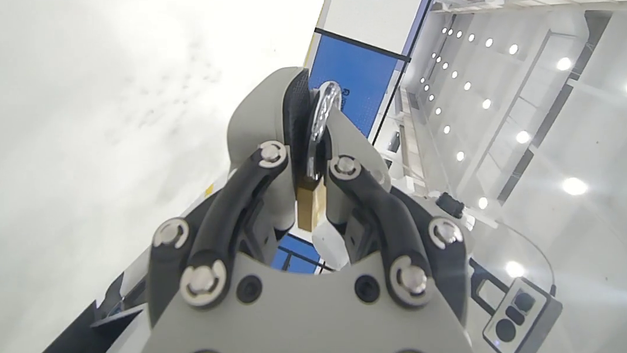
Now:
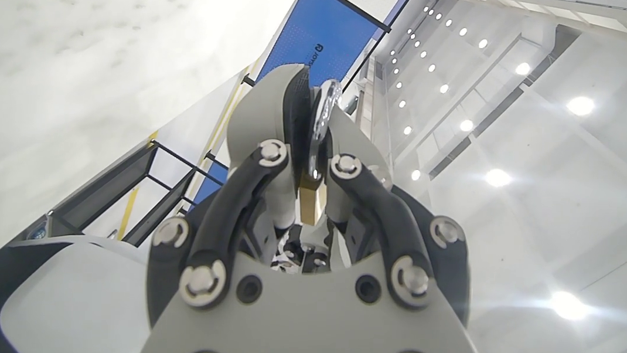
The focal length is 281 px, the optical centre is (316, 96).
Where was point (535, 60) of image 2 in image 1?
[574, 51]
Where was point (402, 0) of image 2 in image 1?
[415, 28]
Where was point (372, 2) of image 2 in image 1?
[385, 37]
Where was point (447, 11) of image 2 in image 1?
[467, 27]
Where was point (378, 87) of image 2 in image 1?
[417, 118]
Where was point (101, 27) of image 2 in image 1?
[163, 105]
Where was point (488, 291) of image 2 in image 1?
[599, 318]
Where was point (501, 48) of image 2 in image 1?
[534, 49]
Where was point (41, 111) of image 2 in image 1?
[129, 170]
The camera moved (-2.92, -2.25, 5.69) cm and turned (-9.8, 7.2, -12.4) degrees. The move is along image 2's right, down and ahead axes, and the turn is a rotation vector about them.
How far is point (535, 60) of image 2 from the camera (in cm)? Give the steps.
Match in image 1: (574, 51)
Lens distortion: too large to triangulate
Estimated depth ≈ 807.3 cm
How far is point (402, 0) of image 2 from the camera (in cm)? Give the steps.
Match in image 1: (415, 28)
Lens distortion: small
Corrected for the turn = (415, 28) rotated by (9.8, -7.2, 12.4) degrees = (398, -1)
Disparity in x = 398 - 402 = -4 px, too small to triangulate
Estimated depth ≈ 290.2 cm
